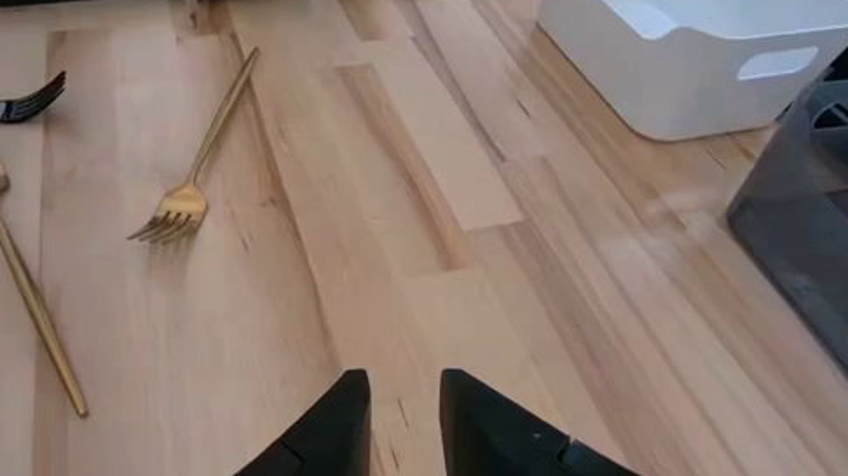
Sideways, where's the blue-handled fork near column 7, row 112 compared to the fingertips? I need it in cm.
23.6 to the left
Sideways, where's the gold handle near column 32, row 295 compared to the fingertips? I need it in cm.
17.4 to the left
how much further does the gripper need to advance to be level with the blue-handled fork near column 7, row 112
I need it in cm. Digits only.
28.1
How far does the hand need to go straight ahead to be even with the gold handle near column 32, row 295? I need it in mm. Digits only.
165
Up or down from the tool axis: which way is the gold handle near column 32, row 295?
down
